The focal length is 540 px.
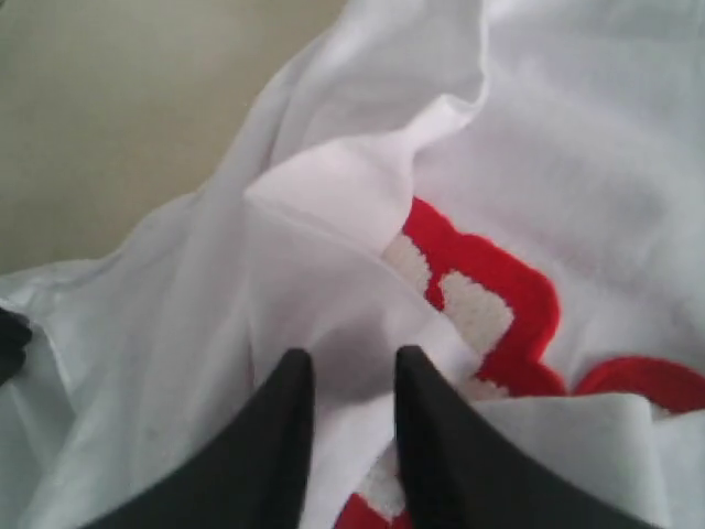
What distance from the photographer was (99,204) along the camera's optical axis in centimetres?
22.8

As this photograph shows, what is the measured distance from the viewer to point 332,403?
0.440 feet

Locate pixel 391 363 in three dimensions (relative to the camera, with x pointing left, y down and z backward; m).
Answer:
(-0.010, 0.031, -0.137)

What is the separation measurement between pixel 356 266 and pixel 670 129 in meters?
0.099

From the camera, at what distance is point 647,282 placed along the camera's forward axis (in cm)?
14.2

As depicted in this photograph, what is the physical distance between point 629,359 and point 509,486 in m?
0.084

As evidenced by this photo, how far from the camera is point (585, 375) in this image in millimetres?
141

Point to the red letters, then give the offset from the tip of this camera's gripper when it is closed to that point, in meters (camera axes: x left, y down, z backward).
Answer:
(496,285), offset (-0.042, -0.019, -0.036)

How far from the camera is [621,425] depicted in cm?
11.6

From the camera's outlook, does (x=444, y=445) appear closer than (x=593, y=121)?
Yes

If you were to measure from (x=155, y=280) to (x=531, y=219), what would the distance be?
0.404 feet

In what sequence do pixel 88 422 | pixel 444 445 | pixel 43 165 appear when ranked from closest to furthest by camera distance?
pixel 444 445 → pixel 88 422 → pixel 43 165

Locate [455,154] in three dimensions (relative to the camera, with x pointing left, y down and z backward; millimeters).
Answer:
(-34, -28, -175)

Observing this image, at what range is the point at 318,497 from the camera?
13.2 cm

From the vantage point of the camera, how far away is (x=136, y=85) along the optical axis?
0.827 feet

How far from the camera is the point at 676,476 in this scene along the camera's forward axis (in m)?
0.121

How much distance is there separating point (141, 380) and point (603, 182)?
0.147 m

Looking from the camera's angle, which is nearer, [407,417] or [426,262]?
[407,417]
